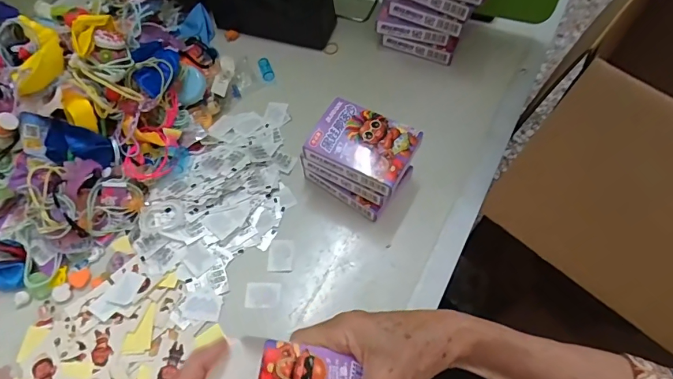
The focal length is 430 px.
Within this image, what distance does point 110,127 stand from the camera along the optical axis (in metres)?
0.430

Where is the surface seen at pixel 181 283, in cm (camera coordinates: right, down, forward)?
(-14.1, 8.5, 38.8)

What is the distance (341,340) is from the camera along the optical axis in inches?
11.60

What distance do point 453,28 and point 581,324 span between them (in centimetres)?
46.3

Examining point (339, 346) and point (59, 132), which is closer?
point (339, 346)

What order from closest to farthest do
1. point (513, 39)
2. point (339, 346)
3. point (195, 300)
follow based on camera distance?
point (339, 346) → point (195, 300) → point (513, 39)

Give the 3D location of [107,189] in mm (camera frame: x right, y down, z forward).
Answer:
(-221, 0, 410)

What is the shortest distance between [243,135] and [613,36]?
56.0 cm

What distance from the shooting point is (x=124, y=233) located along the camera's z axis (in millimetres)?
422

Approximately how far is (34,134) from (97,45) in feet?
0.335

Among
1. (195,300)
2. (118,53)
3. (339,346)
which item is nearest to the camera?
(339,346)

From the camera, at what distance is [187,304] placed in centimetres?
38.1

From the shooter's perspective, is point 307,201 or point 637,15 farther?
point 637,15

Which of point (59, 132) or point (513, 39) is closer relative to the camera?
point (59, 132)

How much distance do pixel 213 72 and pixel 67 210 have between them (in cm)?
22.1

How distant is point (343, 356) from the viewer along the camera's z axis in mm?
298

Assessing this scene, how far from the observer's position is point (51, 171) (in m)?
0.398

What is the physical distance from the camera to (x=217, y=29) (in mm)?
558

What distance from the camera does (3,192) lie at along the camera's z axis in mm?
389

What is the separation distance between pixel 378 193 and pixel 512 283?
1.410ft

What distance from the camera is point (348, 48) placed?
54.1 centimetres

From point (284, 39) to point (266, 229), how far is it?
0.256 m

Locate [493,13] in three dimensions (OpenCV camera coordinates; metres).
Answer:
(0.202, -0.226, 0.548)
